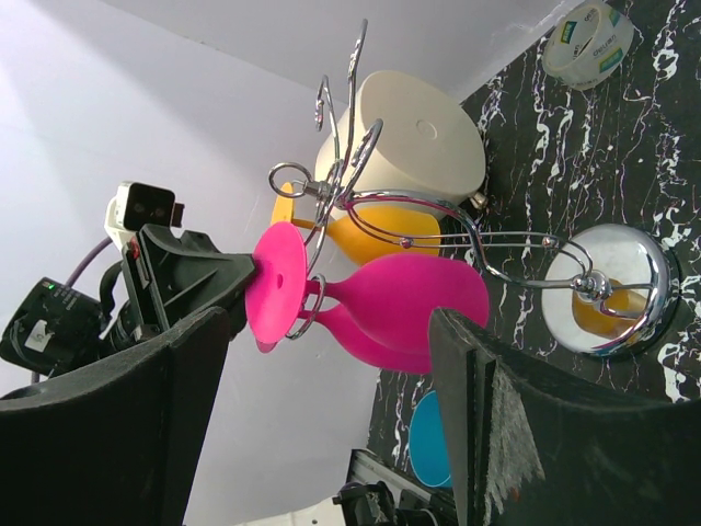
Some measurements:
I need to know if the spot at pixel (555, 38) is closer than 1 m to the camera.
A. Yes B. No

A

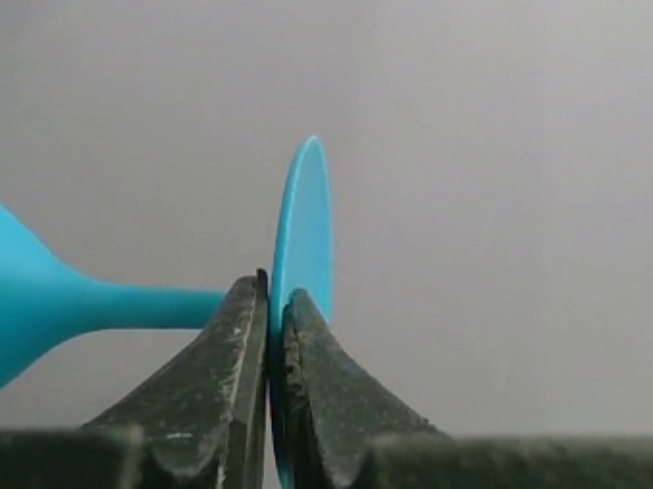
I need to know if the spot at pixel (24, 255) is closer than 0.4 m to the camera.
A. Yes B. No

A

